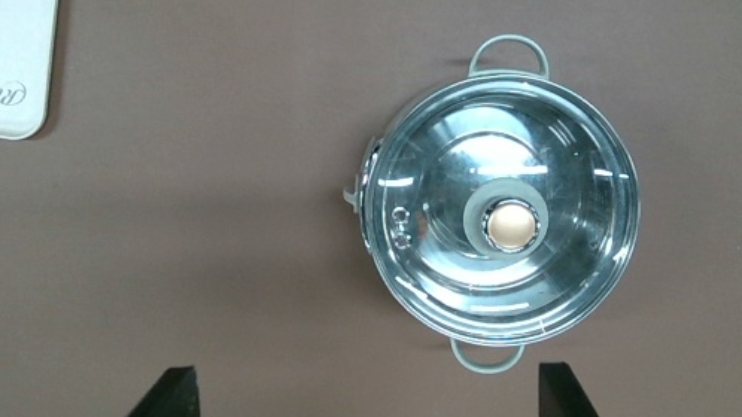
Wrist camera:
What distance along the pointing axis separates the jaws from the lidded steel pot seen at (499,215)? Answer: 293 mm
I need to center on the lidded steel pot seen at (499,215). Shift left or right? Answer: right
